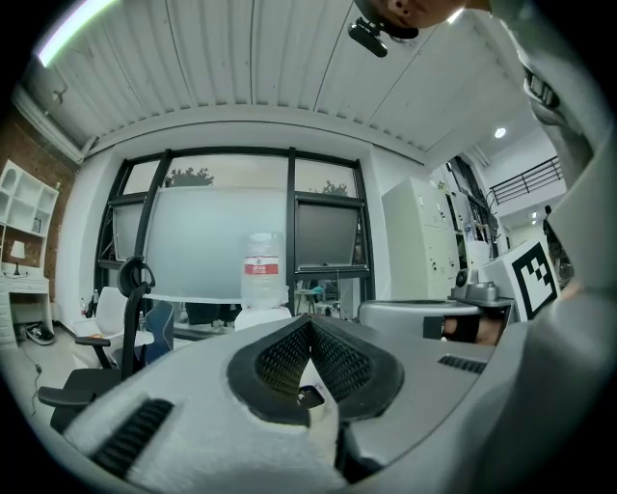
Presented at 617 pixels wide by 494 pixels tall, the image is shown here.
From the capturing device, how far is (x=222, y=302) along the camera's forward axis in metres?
1.26

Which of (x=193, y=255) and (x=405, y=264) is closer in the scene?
(x=405, y=264)

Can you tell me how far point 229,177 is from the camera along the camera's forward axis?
4.920 ft

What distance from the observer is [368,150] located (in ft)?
5.30

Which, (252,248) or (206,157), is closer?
(252,248)

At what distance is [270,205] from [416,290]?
1.58 meters

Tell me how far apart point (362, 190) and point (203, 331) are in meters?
2.48

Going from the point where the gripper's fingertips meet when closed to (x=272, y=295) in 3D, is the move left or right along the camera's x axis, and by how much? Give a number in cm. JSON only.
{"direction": "left", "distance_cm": 19.3}

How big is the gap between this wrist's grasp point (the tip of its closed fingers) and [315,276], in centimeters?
134.3

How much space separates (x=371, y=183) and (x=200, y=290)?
2231 millimetres

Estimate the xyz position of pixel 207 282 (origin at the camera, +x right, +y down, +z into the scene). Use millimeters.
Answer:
(-976, 379, 1265)

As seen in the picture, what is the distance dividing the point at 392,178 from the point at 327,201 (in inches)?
36.05

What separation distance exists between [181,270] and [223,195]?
36.19 inches

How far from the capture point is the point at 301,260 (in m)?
1.55

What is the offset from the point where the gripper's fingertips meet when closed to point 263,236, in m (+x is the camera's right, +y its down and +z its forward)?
(-0.244, -0.095, 0.684)

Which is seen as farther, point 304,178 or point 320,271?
point 304,178

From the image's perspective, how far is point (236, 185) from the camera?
1491 mm

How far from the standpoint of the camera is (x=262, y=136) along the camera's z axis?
1450 millimetres

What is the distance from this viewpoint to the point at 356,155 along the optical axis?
175.7 centimetres

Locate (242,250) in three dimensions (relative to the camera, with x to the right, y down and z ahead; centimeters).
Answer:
(-36.7, 3.6, 80.3)

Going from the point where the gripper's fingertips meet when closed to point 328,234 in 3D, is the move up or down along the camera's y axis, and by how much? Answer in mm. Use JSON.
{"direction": "up", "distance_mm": 160}

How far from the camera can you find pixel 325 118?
1438mm

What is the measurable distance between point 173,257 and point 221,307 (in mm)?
867

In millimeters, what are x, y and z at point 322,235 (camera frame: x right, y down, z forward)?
(188, -94, 1631)

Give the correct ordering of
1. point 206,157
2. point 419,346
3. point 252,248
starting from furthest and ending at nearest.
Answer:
point 206,157
point 252,248
point 419,346

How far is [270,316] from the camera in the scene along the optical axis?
71.0 cm

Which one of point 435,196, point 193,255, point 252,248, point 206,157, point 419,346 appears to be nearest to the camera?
point 419,346
